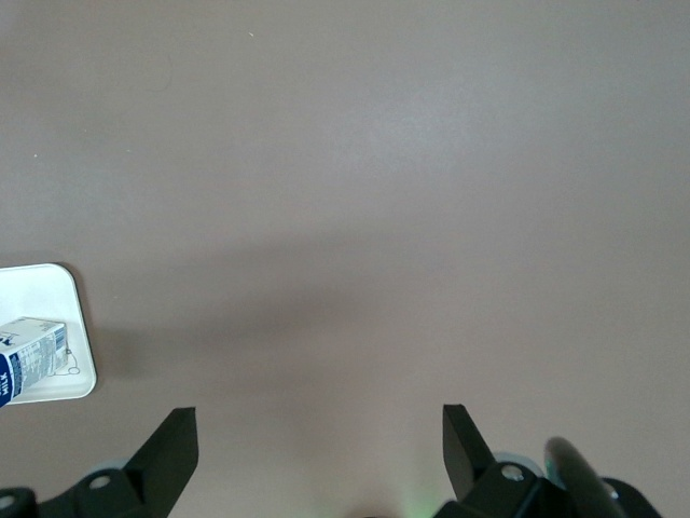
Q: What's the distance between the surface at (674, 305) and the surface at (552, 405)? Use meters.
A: 0.23 m.
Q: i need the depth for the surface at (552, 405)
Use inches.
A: 26 in.
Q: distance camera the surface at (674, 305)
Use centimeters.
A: 62 cm.
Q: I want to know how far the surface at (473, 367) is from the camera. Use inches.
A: 25 in.
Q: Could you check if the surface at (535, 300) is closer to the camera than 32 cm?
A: No.
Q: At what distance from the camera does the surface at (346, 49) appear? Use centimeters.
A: 56 cm.
